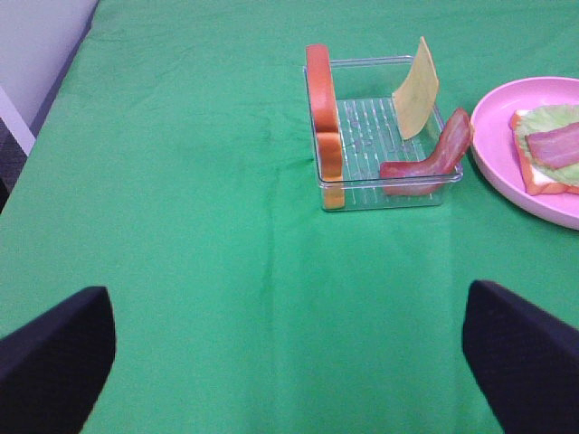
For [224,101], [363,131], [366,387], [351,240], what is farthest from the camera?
[224,101]

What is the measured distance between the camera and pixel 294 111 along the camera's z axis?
1.784 feet

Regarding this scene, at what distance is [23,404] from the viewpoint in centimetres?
8.2

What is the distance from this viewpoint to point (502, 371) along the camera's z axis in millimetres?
103

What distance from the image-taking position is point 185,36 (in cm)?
65.8

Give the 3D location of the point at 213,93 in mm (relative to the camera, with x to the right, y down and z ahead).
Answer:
(-94, -132, 571)

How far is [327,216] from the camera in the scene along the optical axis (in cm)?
44.1

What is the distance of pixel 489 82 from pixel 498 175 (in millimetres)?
192

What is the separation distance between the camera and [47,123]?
1.788 feet

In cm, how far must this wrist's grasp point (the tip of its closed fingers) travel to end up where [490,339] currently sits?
5.0

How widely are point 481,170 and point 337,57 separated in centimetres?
26.1

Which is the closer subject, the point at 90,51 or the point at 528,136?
the point at 528,136

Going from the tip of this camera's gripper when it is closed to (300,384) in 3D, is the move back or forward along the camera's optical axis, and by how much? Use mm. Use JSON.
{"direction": "forward", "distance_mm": 221}

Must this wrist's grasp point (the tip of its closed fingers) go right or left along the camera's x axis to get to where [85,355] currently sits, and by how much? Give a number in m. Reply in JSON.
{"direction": "left", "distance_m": 0.047}

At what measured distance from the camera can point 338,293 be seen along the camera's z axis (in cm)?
38.8

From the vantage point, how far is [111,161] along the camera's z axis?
1.640 feet

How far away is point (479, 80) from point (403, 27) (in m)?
0.15

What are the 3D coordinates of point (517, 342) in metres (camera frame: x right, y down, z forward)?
(0.050, 0.031, 0.097)

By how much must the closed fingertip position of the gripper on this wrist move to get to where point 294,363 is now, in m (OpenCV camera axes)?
(0.005, 0.099, 0.231)

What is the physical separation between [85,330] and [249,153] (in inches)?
15.93

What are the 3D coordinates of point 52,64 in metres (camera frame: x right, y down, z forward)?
(-0.326, -0.184, 0.624)

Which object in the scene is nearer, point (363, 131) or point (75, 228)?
point (75, 228)

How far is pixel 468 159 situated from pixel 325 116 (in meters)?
0.21

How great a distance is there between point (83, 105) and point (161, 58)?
127 mm

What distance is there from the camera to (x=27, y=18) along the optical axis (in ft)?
1.90

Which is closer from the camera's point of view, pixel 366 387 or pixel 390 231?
pixel 366 387

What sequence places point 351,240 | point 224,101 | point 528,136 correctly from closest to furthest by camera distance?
point 351,240 → point 528,136 → point 224,101
